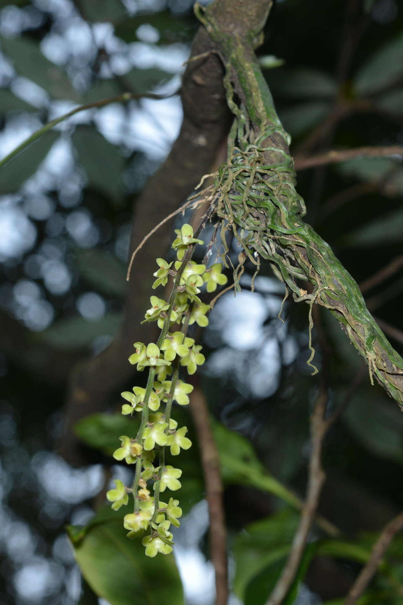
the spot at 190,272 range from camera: 0.230 meters
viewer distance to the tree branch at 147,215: 0.424 meters
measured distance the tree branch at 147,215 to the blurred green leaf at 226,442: 0.159 meters
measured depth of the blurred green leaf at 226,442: 0.498 meters
